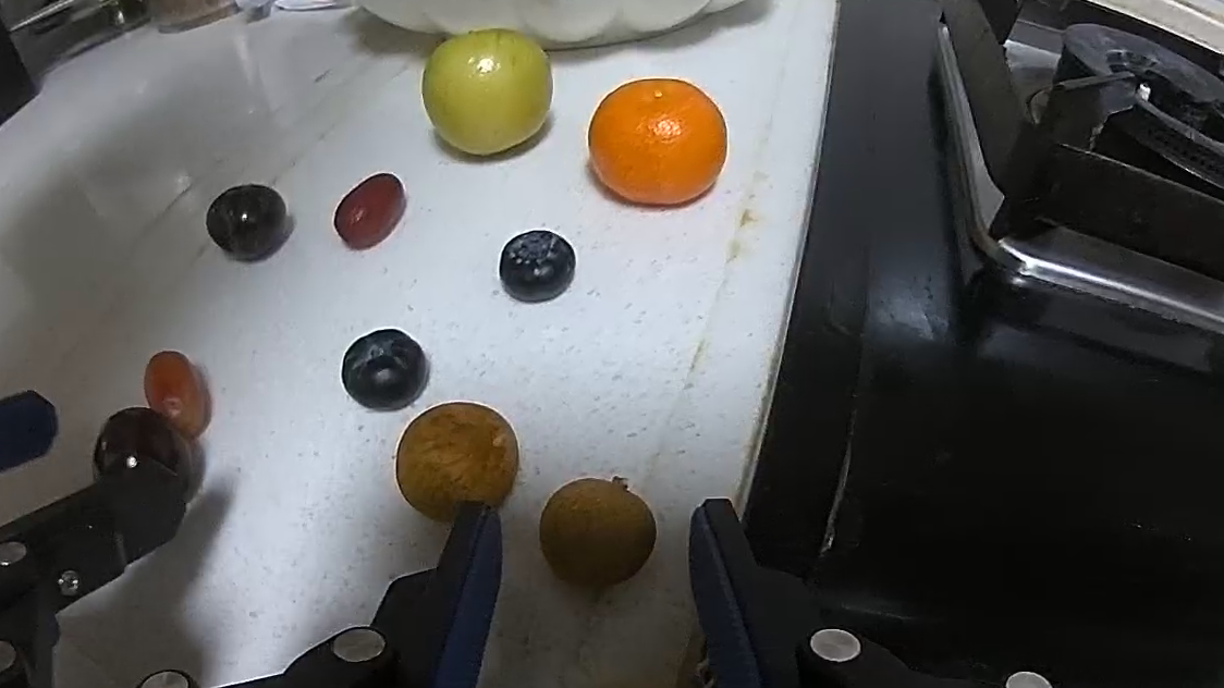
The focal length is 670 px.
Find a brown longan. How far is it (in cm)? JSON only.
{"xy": [597, 531], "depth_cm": 12.3}
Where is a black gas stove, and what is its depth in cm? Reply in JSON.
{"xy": [1130, 265], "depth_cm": 16.1}
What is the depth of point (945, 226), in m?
0.20
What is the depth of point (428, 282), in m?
0.20
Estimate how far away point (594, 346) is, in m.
0.18
